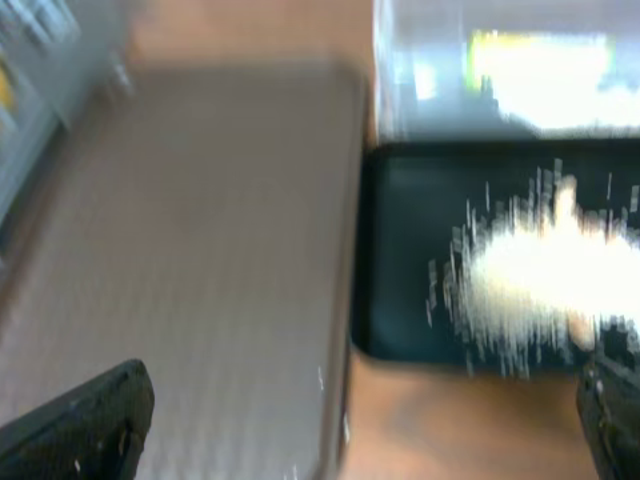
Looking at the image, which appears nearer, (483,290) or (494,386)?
(494,386)

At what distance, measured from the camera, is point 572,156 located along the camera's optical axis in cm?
33.8

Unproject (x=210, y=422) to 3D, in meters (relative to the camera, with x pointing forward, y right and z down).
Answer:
(0.311, -0.076, 0.128)

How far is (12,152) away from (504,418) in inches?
18.01

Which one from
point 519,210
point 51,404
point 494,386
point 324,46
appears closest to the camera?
point 51,404

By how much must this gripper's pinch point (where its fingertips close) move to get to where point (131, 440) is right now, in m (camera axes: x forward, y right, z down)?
(-0.001, -0.047, 0.007)

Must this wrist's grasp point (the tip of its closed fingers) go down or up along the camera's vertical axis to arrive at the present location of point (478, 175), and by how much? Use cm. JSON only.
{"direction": "up", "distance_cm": 9.0}

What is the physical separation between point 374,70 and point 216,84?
0.541 feet

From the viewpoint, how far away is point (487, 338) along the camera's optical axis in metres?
0.300

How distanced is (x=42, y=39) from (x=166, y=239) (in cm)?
23.5

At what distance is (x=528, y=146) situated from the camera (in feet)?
1.103

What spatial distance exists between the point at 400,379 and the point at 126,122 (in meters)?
0.370

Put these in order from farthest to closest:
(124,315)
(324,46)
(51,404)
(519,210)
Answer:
(324,46) → (124,315) → (519,210) → (51,404)

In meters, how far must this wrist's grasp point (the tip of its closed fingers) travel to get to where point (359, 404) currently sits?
0.219

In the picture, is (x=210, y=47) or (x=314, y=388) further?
(x=210, y=47)

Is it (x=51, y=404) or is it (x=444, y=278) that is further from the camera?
(x=444, y=278)

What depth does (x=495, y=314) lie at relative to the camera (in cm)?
30.5

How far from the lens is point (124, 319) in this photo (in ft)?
1.176

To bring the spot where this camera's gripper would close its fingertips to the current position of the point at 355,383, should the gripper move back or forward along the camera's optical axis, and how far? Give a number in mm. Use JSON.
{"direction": "forward", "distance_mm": 209}

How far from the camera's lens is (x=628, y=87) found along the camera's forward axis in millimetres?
344

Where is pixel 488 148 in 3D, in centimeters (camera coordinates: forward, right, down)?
(34.4, 13.9, -7.5)

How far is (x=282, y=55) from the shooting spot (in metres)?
0.469

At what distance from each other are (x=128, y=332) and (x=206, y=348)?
6.7cm

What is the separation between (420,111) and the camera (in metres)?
0.386

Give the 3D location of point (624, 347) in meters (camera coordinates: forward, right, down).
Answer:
(0.279, 0.210, 0.074)

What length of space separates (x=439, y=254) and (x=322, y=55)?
24.7 cm

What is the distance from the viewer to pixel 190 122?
444 millimetres
